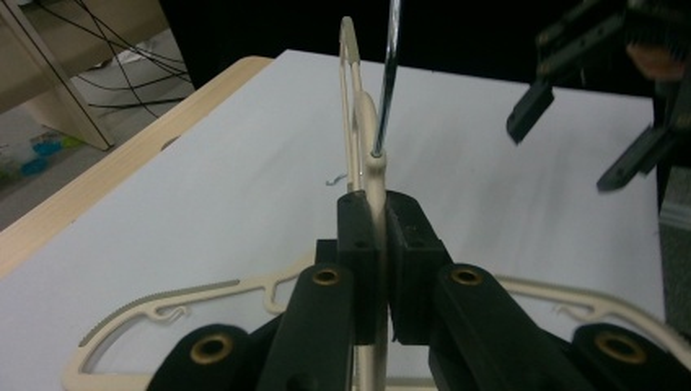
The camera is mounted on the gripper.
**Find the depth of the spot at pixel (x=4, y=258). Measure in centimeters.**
35.4

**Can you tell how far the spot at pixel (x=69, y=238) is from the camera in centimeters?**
34.0

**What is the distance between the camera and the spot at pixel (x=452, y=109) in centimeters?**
42.6

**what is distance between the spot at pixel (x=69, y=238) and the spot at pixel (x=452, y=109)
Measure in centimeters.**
43.1

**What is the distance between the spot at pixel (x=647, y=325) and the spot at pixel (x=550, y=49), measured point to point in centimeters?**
19.4

